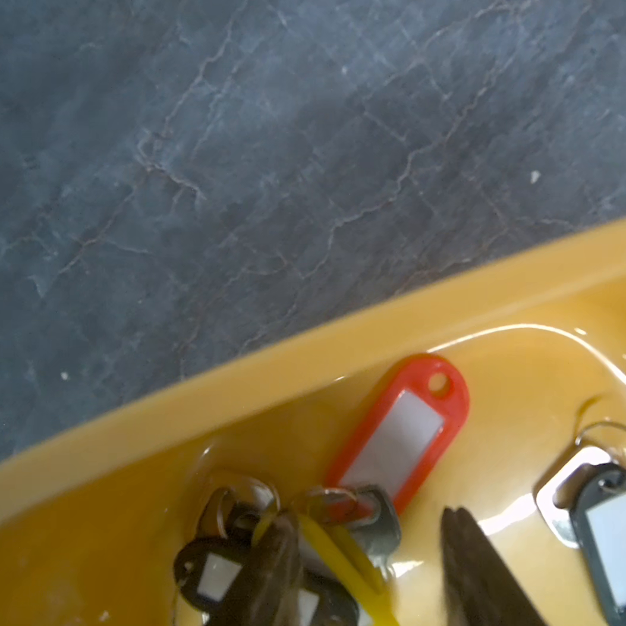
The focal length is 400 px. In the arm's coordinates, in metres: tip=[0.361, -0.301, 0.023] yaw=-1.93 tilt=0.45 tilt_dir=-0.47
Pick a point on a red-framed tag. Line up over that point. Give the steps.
Red-framed tag: pixel (392, 453)
Going straight down, the gripper lands at: (369, 507)
Gap right in the image ≈ 0.006 m
Gap up in the image ≈ 0.012 m
Image right, in the arm's axes = (cos(yaw), sin(yaw)) = (cos(-1.93), sin(-1.93)) = (-0.352, -0.936)
Image up, in the arm's axes = (-sin(yaw), cos(yaw)) = (0.936, -0.352)
Move = gap right * image right + gap up * image up = 0.006 * (-0.352, -0.936) + 0.012 * (0.936, -0.352) = (0.009, -0.010) m
Target = tip + move = (0.361, -0.301) + (0.009, -0.010) = (0.370, -0.311) m
Length of the move = sqrt(0.009^2 + (-0.010)^2) = 0.013 m
Already lined up (within 0.02 m)? 0.013 < 0.02, so yes
